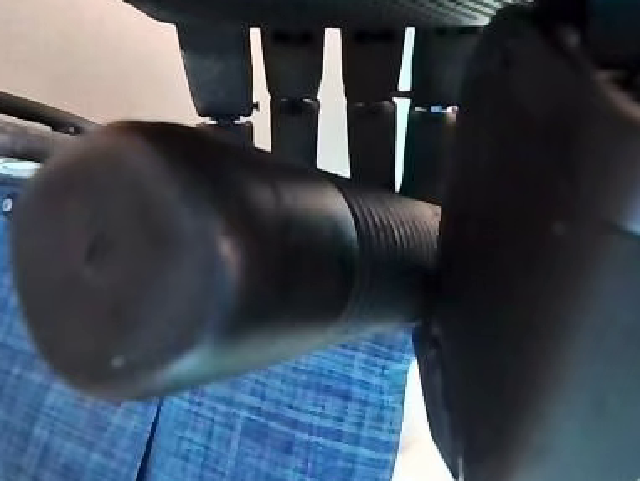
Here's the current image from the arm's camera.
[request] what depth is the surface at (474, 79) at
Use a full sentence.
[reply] The camera is separated from the surface at (474, 79) by 6.5 centimetres.
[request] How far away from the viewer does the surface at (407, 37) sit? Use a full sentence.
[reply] By my estimate, the surface at (407, 37) is 12.2 centimetres from the camera.
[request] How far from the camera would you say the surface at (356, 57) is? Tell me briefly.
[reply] The surface at (356, 57) is at a depth of 12.8 centimetres.
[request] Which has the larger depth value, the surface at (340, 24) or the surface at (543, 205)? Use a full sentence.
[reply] Comparing the surface at (340, 24) with the surface at (543, 205), the object at greater depth is the surface at (340, 24).
